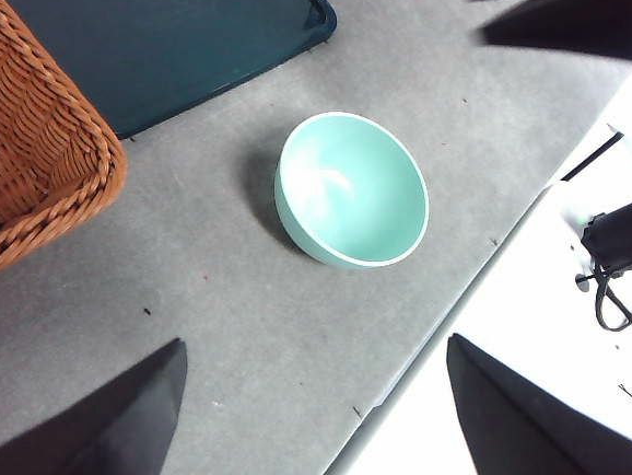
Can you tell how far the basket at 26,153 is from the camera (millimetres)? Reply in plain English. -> Around 300 mm.
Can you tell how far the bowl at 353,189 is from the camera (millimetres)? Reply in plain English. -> Around 409 mm.
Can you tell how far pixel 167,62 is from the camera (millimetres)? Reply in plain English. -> Around 379 mm.
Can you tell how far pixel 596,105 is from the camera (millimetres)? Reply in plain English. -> Around 646 mm.
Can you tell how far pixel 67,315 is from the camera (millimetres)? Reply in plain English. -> Around 294 mm.
